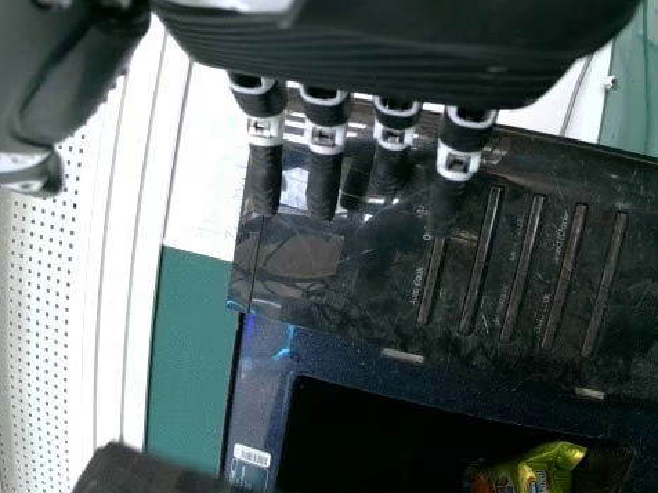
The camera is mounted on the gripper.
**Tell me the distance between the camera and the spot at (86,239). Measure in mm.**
789

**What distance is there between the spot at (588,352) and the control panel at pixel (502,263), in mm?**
56

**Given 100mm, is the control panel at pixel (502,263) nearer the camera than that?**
No.

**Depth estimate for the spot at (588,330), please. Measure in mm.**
204

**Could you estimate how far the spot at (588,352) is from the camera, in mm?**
205

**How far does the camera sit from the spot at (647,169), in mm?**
193

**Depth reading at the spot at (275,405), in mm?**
273

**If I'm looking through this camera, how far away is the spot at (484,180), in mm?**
206

